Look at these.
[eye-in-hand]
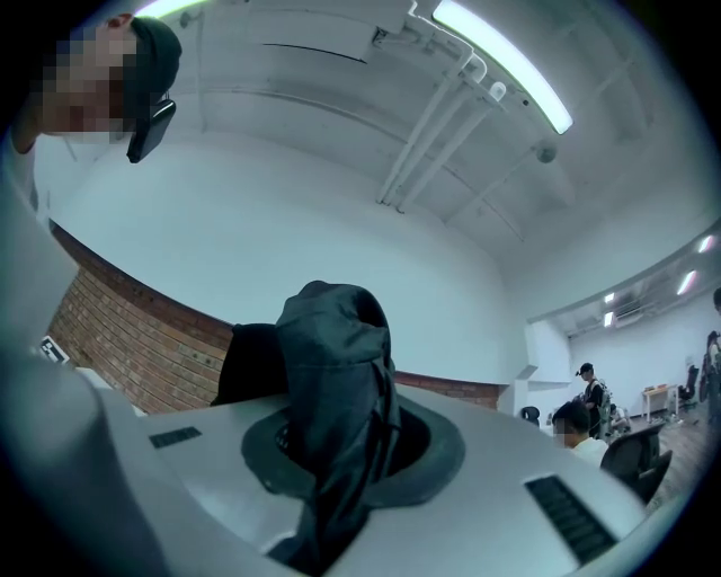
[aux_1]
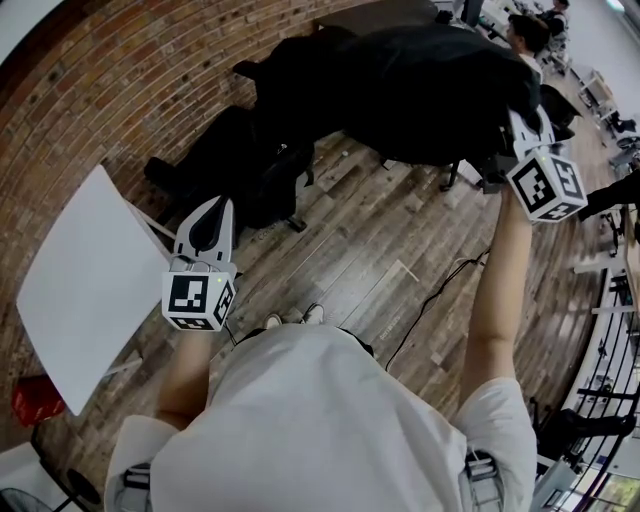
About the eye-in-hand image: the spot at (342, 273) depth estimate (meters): 1.02
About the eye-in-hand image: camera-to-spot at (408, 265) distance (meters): 1.25
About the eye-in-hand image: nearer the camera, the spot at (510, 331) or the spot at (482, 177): spot at (482, 177)
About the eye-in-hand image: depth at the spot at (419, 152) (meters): 0.97
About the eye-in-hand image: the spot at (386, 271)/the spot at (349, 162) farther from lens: spot at (349, 162)
